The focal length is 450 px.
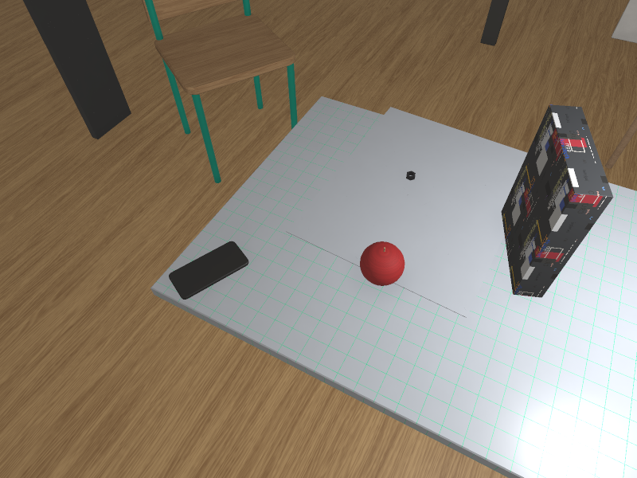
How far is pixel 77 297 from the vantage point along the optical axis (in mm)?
1593

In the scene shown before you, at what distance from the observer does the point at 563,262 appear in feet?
2.48

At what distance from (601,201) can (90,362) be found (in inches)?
57.10

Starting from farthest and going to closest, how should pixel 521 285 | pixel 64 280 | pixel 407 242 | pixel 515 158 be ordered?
pixel 64 280, pixel 515 158, pixel 407 242, pixel 521 285

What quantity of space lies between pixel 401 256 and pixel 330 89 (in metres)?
1.73

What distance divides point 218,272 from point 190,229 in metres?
0.95

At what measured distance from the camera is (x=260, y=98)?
2.21 m

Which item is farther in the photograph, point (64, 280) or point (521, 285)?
point (64, 280)

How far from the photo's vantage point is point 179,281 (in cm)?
87.0

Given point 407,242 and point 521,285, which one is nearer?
point 521,285

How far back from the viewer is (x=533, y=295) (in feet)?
2.76

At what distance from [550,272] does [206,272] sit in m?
0.63

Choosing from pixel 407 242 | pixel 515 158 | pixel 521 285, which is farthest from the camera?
pixel 515 158

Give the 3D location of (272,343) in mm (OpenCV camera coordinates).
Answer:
(-80, 184, 796)

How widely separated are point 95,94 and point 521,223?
190.8cm

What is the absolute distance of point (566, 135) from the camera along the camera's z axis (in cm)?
71.5

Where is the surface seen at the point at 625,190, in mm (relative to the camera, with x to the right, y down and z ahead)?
(685, -109, 1014)

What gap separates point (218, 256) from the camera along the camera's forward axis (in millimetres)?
906

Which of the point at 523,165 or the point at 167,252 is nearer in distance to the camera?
the point at 523,165

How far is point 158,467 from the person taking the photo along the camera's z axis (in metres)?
1.25

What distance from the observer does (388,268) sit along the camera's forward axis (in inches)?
31.91

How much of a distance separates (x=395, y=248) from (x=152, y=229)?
1241mm

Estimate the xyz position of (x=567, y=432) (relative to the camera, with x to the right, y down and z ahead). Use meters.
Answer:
(0.382, 0.298, 0.697)
